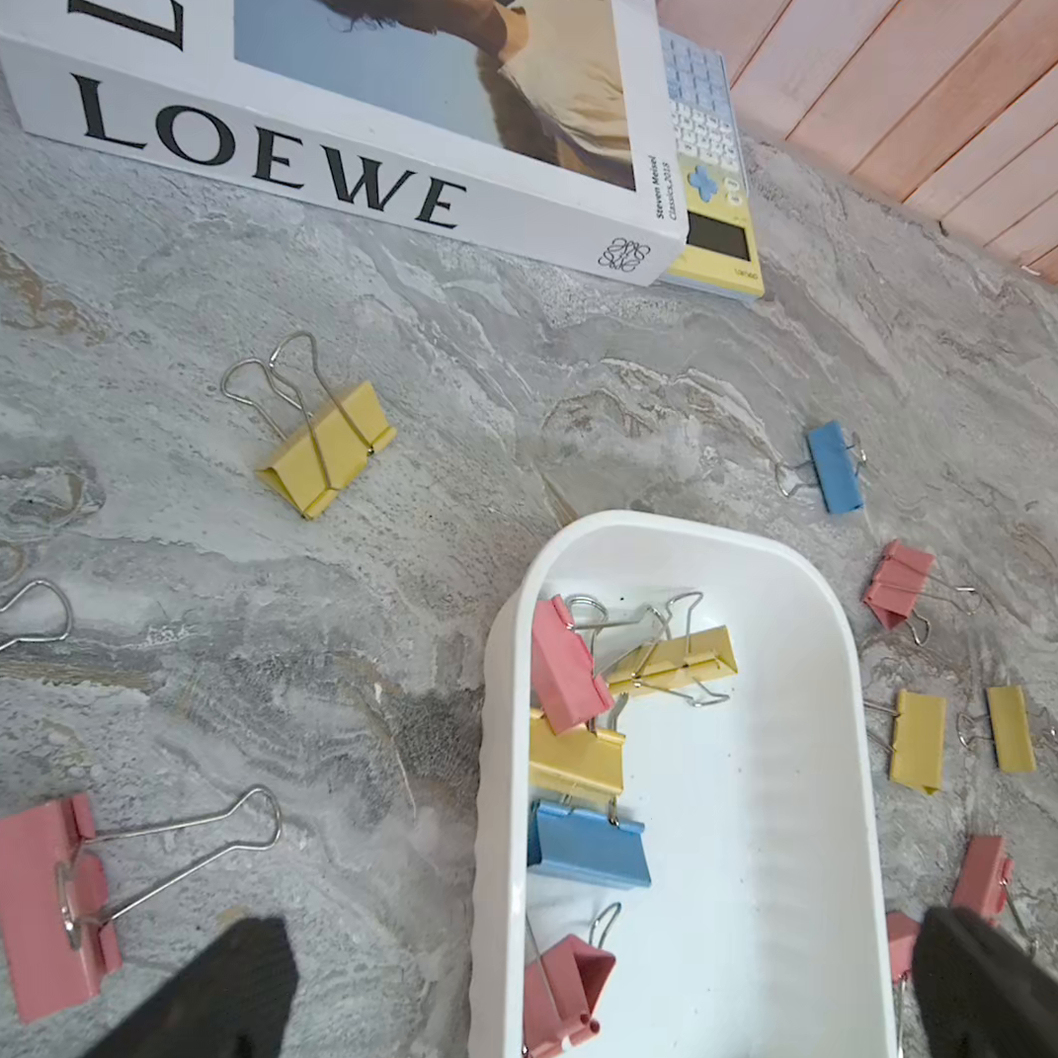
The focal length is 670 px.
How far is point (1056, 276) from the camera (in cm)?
66.0
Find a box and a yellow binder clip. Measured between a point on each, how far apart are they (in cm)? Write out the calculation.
Box: at (412, 90), depth: about 27.1 cm
Yellow binder clip: at (319, 460), depth: about 24.4 cm
Offset across the image: about 14.8 cm
Depth offset = 27.1 - 24.4 = 2.7 cm
Distance = sqrt(offset across the image^2 + depth offset^2) = sqrt(14.8^2 + 2.7^2) = 15.0 cm
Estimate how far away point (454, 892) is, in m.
0.249
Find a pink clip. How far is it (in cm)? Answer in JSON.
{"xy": [570, 687], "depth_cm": 26.4}
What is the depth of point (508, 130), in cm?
29.1
